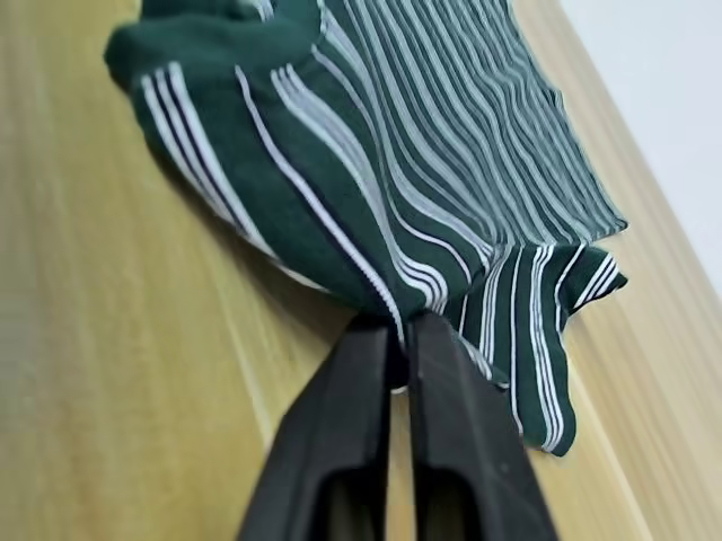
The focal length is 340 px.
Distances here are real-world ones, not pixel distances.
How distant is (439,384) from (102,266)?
0.099 m

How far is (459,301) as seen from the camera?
0.168 meters

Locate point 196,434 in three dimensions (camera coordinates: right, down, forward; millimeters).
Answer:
(-49, 42, 98)

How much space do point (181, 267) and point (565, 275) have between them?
0.210 m

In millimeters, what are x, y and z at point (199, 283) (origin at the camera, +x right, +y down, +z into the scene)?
(-55, -1, 111)

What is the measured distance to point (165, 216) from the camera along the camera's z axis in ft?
0.363

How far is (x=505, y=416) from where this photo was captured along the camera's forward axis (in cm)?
6.2

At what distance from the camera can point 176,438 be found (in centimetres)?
9.5

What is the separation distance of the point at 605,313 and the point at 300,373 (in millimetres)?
243

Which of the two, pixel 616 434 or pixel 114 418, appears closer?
pixel 114 418

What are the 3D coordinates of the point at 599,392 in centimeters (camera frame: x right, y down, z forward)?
(15.2, 6.9, 22.4)

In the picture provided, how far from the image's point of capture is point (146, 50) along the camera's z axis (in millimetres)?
113

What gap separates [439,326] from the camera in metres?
0.080

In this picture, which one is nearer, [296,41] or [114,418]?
[114,418]

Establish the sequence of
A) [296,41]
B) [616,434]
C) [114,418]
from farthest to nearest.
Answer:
[616,434] > [296,41] > [114,418]

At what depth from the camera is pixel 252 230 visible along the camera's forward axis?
112mm

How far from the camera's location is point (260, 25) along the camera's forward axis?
13.7 cm

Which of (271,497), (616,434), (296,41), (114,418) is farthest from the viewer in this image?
(616,434)

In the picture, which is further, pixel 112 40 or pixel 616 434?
pixel 616 434

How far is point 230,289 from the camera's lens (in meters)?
0.114

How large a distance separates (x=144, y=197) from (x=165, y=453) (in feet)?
0.253

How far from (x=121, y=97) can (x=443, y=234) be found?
136mm

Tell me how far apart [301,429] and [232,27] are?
0.146 metres
